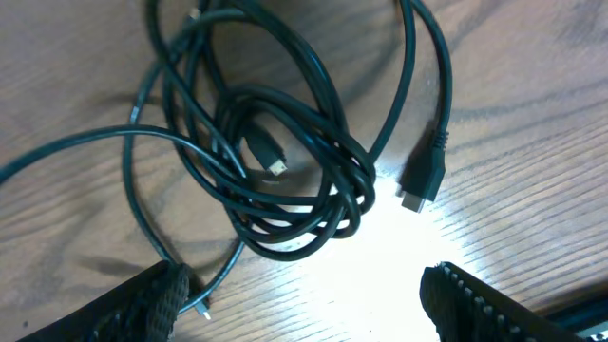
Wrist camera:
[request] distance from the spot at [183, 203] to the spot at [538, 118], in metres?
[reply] Looks like 0.238 m.
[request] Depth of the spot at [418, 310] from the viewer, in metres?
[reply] Roughly 0.215 m from the viewpoint.
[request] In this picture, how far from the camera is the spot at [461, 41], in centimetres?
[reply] Looks like 18.7 cm.
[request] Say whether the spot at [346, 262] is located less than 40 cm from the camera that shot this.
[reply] yes
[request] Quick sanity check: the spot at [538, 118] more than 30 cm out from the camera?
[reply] no
